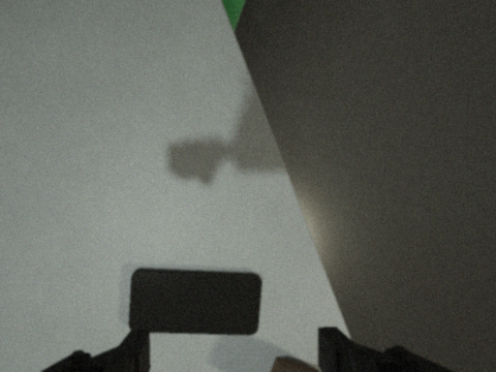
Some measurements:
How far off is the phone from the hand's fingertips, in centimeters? 23.5 cm.
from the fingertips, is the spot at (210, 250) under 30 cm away Yes.
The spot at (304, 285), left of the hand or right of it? Right.
